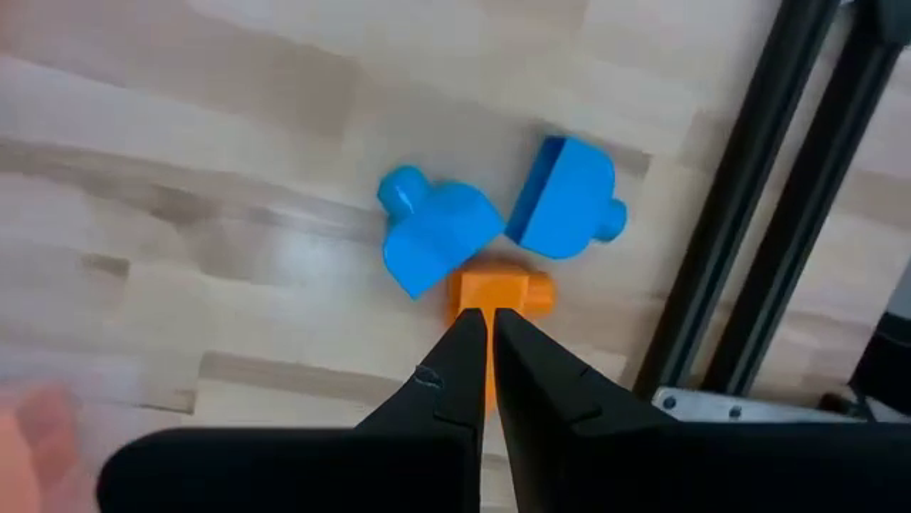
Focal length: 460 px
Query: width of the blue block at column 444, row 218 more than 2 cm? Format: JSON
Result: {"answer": true}
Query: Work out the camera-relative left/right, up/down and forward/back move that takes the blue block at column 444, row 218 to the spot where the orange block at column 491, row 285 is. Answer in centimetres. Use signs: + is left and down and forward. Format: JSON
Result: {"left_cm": -2.5, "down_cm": 3.5, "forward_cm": 1.4}
